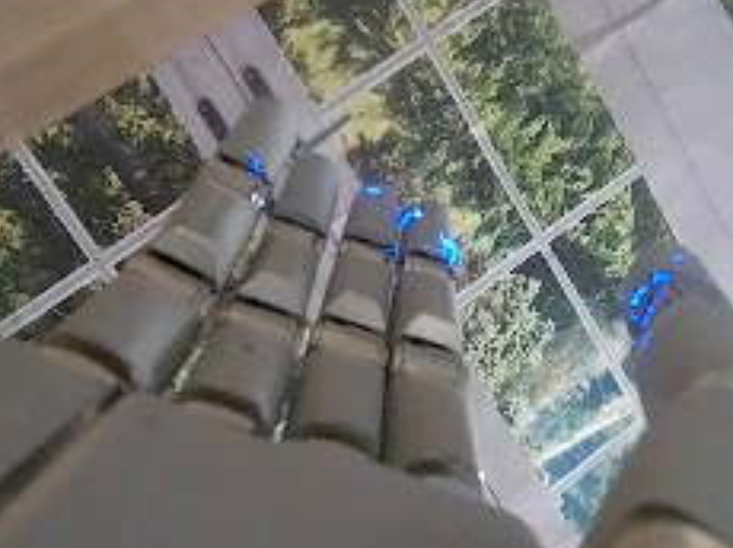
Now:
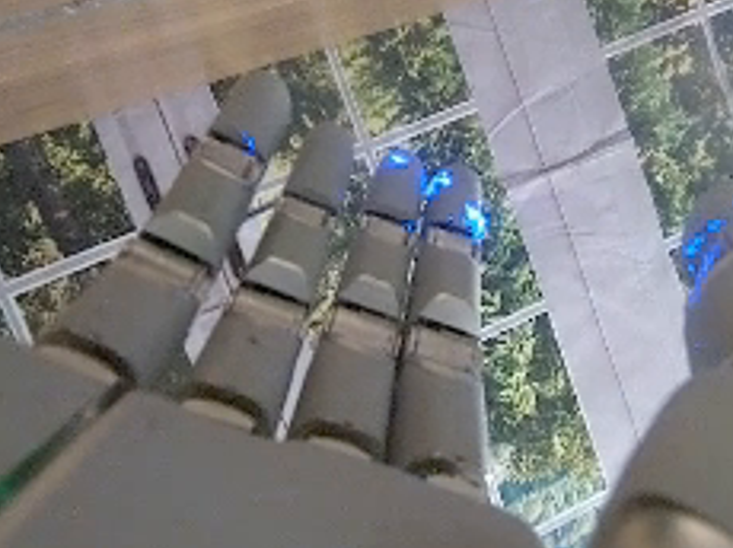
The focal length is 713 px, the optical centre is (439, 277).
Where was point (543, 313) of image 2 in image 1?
[639, 178]
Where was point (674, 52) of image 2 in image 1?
out of view
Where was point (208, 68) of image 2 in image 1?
out of view
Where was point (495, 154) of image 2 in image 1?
[562, 20]
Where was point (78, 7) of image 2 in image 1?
out of view
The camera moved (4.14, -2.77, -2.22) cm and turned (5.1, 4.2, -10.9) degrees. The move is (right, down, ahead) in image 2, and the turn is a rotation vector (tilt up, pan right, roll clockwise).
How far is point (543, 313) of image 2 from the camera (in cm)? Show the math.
Same point in image 1: (639, 178)
Lens distortion: small, but non-square pixels can throw off triangulation
Depth ≈ 70.3 cm
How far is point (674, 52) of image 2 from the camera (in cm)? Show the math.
Same point in image 1: out of view, so can't triangulate
Depth ≈ 73.8 cm
